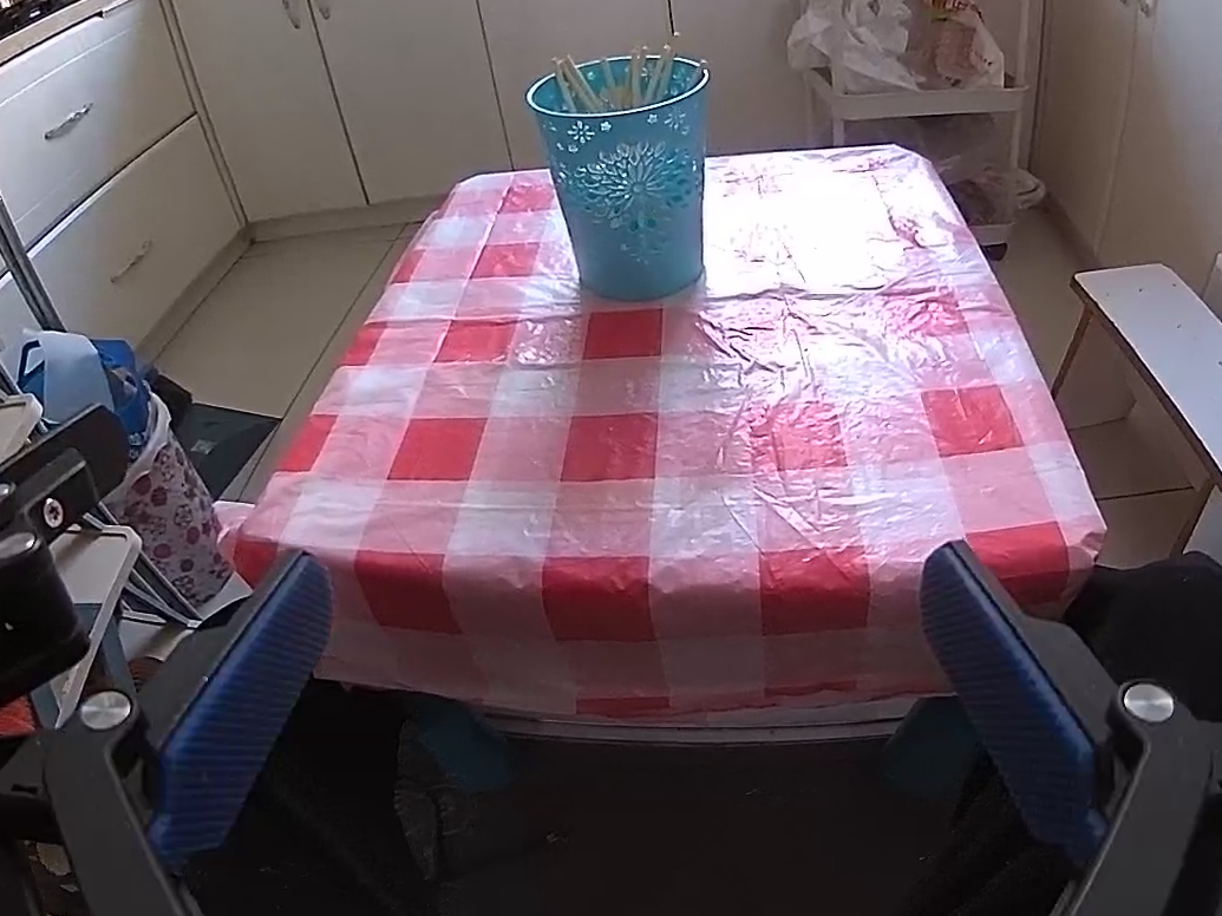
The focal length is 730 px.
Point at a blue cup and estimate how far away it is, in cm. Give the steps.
Location: (632, 188)
Endpoints: (553, 184), (706, 167)
Apparent size = √((706 − 553)² + (184 − 167)²) = 154 px
Physical size ≈ 10.9 cm
Distance from the camera = focal length × physical size / apparent size = 730 × 10.9 / 154 = 51.7 cm
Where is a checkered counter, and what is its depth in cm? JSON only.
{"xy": [740, 437], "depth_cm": 42.7}
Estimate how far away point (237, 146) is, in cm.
152.3
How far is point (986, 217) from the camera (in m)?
1.213
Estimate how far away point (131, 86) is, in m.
1.218
